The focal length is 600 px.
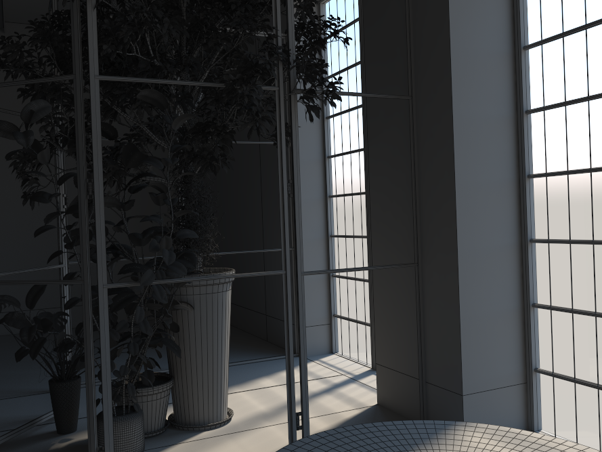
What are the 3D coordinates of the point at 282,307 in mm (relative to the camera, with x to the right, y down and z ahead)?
(-206, 913, 6747)

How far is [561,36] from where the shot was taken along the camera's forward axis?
3.67m

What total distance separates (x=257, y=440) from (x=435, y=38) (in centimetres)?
287

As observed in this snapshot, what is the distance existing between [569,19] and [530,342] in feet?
6.66

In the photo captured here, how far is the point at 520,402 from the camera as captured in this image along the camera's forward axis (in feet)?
13.1

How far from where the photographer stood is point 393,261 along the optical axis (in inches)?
173

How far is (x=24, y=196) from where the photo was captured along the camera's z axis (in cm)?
400

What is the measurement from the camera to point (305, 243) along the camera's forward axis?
633cm

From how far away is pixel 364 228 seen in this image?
5812mm

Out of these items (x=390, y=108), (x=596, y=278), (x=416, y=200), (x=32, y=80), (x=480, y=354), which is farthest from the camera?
(x=390, y=108)

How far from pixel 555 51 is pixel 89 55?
276cm

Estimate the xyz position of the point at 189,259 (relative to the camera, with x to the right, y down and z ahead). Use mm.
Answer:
(-720, 214, 3858)

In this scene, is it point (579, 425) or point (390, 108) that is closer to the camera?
point (579, 425)

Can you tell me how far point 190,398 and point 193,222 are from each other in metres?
1.24

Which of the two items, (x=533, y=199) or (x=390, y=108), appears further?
(x=390, y=108)

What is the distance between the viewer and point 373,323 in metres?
5.67

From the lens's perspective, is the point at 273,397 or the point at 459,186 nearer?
the point at 459,186

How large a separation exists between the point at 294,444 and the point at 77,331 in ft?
5.10

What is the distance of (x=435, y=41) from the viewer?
3.87 m

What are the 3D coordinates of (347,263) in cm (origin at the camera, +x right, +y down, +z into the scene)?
(48, 38, 613)

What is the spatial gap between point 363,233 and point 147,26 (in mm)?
3150

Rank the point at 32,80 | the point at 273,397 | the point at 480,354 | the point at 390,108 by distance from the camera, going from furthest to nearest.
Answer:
the point at 273,397
the point at 390,108
the point at 480,354
the point at 32,80

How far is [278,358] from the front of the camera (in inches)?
247
